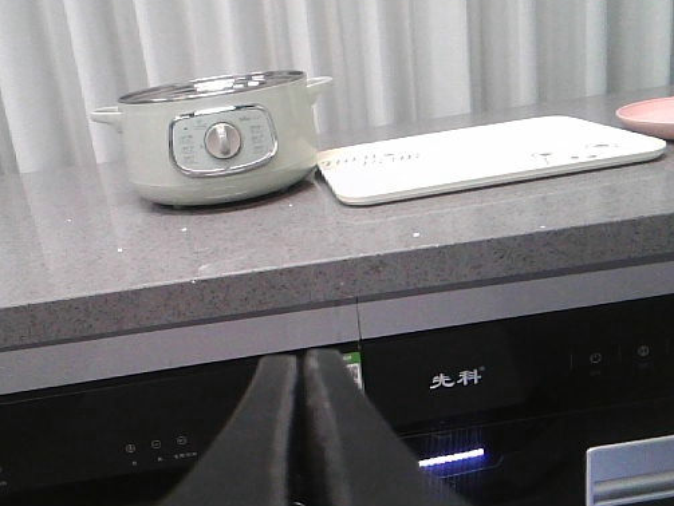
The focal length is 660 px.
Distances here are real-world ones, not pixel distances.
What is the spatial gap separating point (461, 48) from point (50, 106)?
72.7 centimetres

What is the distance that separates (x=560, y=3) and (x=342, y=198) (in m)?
0.70

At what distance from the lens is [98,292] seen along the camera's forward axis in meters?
0.56

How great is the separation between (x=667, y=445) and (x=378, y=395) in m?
0.30

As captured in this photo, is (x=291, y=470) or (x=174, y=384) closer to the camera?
(x=291, y=470)

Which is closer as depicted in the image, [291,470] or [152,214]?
[291,470]

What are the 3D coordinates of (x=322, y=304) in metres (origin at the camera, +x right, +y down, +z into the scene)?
(-0.013, 0.046, 0.596)

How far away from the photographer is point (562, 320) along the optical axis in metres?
0.64

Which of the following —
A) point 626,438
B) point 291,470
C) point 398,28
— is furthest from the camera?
point 398,28

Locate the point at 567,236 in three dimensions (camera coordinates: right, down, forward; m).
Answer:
(0.198, -0.015, 0.592)

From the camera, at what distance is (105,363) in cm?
59.1

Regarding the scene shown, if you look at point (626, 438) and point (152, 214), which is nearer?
point (626, 438)

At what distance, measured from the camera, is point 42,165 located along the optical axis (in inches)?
45.52

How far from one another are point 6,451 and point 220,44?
75.0cm

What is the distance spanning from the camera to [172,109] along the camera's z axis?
0.71 metres

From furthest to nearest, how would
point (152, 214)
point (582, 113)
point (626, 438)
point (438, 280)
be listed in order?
point (582, 113), point (152, 214), point (626, 438), point (438, 280)

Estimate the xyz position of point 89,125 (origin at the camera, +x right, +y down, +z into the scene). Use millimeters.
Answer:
(-432, -223, 1136)

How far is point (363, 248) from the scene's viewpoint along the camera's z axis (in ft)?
1.95

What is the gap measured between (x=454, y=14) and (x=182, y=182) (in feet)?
2.09

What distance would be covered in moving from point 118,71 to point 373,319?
779mm

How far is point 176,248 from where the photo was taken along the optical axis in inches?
25.59

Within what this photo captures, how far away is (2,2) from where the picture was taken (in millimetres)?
1065

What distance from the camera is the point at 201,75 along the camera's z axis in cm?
116.5
